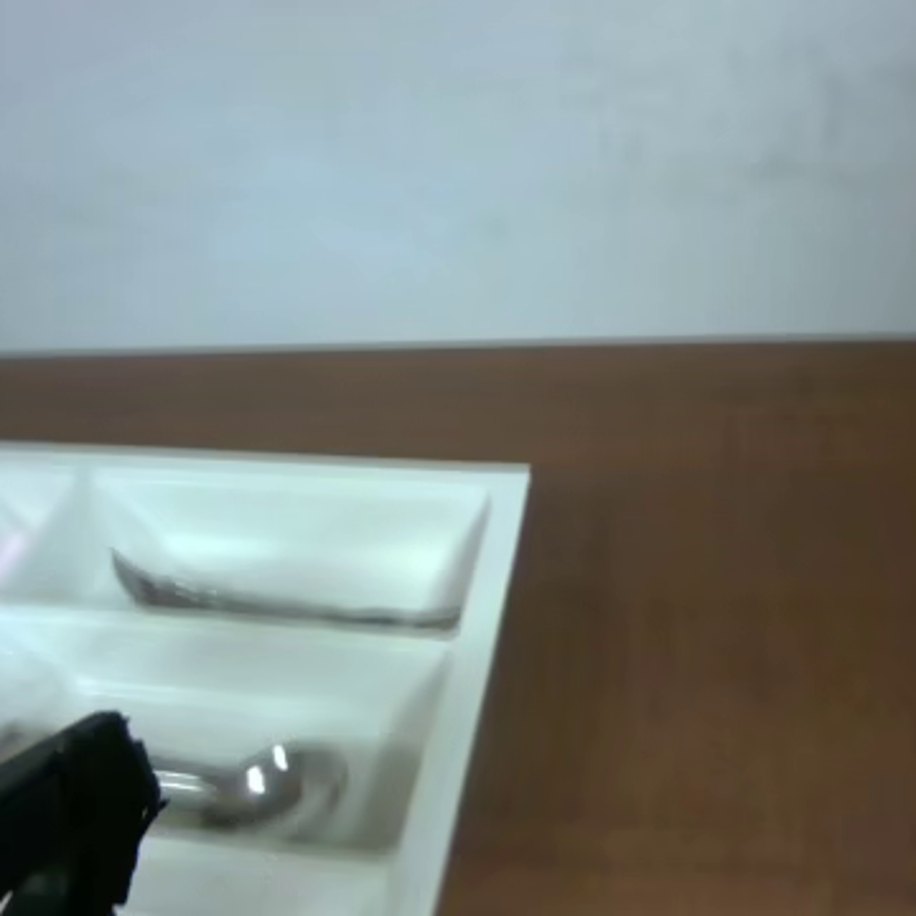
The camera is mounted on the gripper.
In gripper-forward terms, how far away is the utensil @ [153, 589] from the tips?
324 millimeters
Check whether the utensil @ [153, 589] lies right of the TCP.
no
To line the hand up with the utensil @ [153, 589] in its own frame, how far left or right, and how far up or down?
220 millimeters to the left and 195 millimeters down
